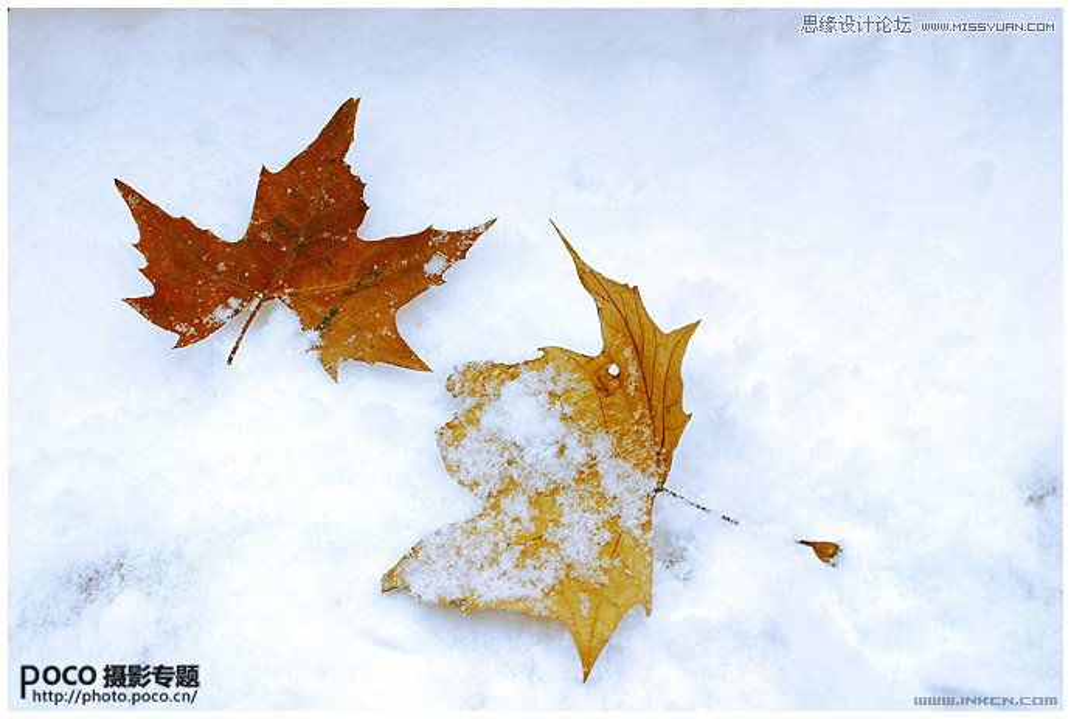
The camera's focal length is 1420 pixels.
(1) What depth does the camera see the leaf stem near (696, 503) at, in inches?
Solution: 21.4 inches
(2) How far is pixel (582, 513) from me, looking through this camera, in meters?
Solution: 0.530 meters
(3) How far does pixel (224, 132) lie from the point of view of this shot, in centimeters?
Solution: 61.2 centimeters
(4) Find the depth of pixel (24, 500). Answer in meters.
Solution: 0.555 meters
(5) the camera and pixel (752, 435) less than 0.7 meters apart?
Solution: yes
